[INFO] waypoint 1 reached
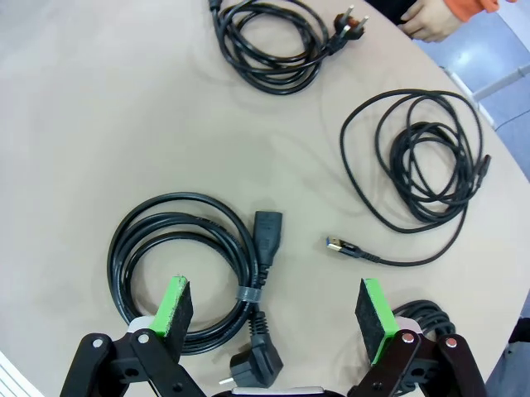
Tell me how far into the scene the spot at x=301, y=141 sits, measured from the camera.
27.6cm.

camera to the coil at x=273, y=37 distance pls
28.7cm.

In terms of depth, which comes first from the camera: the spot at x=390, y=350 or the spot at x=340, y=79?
The spot at x=390, y=350.

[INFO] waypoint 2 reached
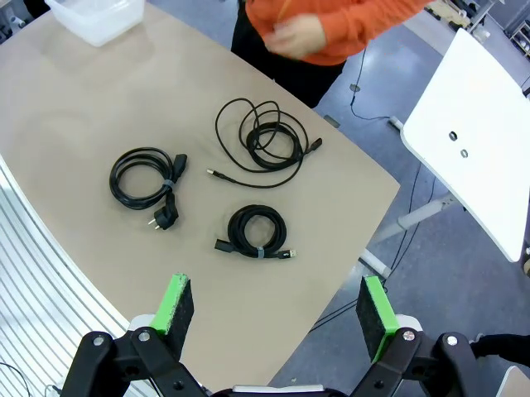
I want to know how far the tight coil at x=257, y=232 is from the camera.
55.9cm.

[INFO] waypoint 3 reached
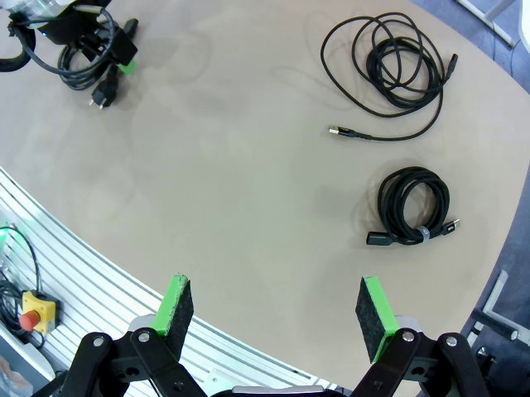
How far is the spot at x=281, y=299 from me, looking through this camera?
38.2cm.

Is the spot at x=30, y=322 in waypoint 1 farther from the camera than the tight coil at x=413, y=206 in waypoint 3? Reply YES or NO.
NO.

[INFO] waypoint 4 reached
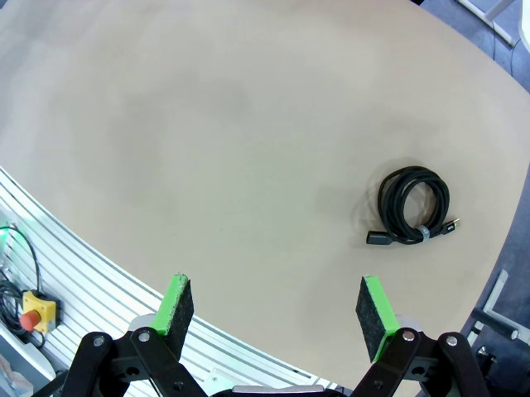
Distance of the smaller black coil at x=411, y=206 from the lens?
37.9cm.

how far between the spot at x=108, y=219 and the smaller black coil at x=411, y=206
42.5cm.

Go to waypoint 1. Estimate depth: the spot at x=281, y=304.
25.4cm.

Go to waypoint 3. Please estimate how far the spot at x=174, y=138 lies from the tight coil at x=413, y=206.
34.0cm.

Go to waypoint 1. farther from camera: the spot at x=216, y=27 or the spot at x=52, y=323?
The spot at x=216, y=27.

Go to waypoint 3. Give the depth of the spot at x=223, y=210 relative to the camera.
38.5cm.

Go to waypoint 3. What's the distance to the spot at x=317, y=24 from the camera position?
38.4cm.

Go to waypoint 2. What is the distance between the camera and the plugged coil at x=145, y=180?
54.6cm.

